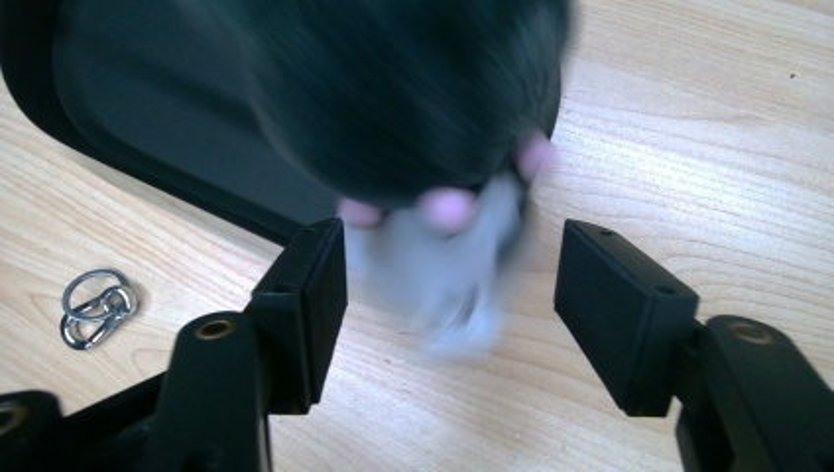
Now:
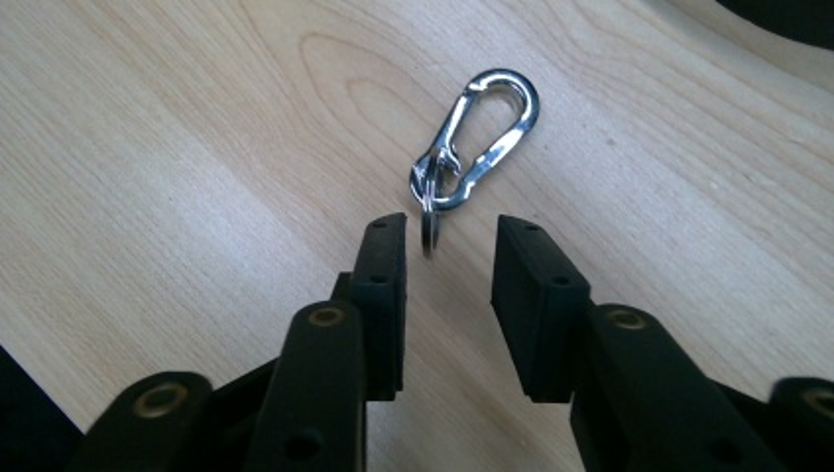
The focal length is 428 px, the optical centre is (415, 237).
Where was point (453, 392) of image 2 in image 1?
out of view
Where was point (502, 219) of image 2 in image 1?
on the gripper
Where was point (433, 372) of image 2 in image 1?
out of view
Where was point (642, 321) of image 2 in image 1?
on the gripper
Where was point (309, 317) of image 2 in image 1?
on the gripper
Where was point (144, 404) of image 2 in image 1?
on the gripper
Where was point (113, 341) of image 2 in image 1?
out of view
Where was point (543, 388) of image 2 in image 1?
on the gripper
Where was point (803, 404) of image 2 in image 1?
on the gripper
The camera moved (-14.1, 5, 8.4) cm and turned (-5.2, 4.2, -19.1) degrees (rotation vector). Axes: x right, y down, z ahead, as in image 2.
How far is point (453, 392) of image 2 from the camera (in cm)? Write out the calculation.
In image 1: out of view, so can't triangulate
Depth ≈ 12.7 cm
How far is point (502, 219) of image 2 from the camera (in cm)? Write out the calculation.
In image 1: it moves with the camera, so can't triangulate
Depth ≈ 10.1 cm
